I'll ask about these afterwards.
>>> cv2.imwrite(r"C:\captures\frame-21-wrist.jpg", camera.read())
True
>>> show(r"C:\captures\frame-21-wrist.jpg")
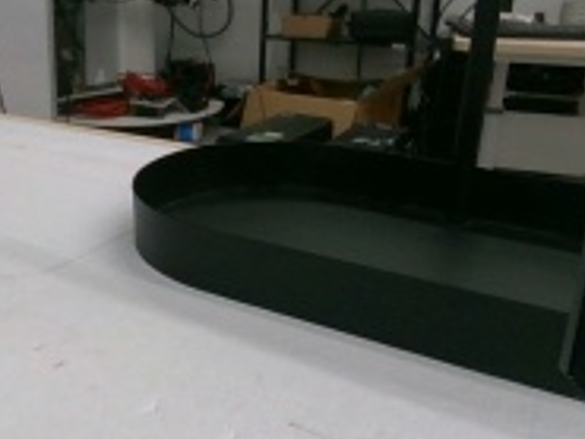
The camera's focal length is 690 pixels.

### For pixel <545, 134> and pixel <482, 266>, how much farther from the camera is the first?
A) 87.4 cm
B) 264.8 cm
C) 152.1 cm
C)

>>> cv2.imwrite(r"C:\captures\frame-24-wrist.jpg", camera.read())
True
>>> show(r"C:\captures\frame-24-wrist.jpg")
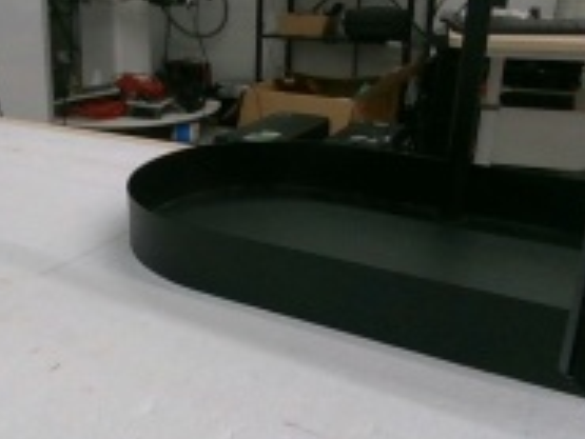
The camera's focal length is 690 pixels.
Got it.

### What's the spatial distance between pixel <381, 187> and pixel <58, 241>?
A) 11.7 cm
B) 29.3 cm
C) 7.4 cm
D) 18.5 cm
D)

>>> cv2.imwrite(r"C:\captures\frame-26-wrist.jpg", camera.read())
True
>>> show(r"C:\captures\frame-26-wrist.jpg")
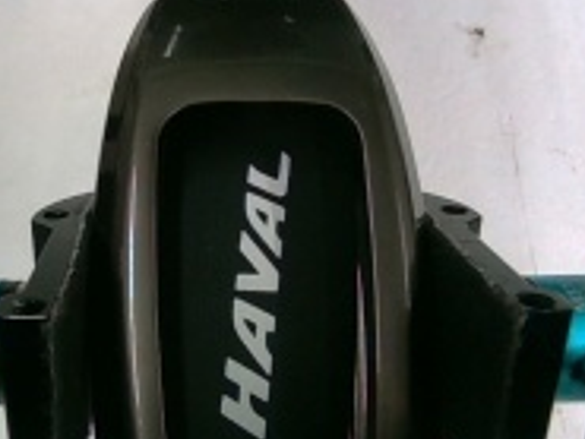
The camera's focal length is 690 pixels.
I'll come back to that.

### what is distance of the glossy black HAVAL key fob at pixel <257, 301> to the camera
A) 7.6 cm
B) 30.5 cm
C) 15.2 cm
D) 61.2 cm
A)

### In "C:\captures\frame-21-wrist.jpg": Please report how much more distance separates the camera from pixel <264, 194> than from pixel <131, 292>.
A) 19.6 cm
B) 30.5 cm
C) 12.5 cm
C)

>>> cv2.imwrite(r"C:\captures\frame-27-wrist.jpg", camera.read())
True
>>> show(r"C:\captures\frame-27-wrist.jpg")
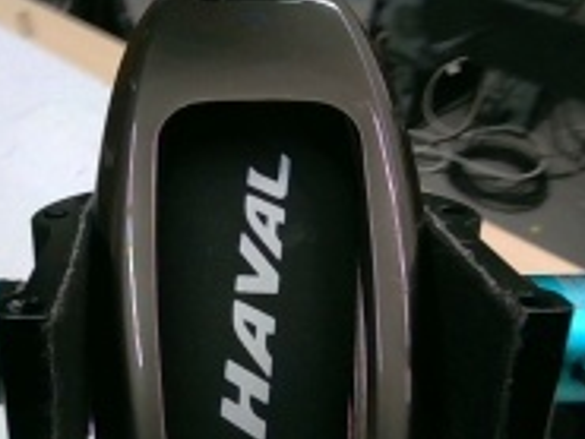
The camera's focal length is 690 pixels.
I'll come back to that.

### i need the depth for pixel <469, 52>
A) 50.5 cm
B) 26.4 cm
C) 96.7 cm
B)

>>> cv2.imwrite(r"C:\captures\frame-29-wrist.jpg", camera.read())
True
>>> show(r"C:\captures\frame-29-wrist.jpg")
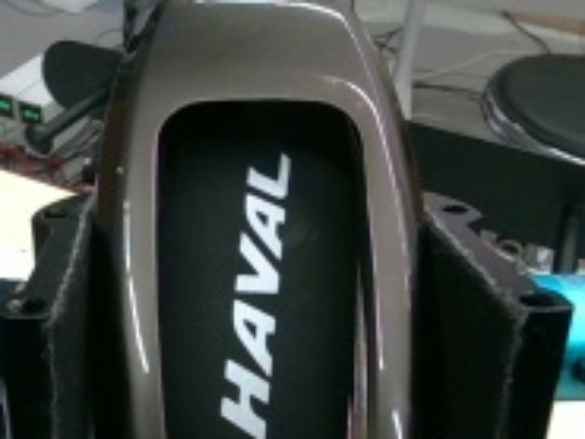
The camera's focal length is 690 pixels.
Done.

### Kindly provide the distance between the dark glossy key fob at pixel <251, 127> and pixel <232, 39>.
1.4 cm

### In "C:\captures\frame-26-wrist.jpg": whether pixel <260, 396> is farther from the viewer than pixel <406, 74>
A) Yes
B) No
B)

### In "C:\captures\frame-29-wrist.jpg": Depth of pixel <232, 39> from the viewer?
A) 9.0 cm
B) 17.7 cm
A)

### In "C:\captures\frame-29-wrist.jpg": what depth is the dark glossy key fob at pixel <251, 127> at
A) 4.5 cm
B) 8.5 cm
B)

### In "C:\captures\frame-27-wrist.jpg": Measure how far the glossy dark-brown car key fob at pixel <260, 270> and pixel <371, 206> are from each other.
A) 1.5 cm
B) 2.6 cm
A)

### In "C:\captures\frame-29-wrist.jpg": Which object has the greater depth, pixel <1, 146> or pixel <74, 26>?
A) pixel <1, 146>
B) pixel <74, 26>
B)

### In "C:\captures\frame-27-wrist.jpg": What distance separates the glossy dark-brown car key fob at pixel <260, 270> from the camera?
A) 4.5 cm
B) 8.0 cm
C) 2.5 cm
B)

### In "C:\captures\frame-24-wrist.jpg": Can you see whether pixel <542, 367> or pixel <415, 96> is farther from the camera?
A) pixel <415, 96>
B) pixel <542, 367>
A)

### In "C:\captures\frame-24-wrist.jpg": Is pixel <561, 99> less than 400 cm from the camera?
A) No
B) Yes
B)

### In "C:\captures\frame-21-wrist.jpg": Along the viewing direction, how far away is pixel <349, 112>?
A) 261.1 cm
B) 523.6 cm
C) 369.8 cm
A)

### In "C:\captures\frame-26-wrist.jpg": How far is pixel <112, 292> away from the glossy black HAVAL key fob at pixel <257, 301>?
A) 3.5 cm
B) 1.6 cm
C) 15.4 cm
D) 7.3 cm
B)

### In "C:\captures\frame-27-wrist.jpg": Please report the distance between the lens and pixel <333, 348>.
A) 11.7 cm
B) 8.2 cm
B)

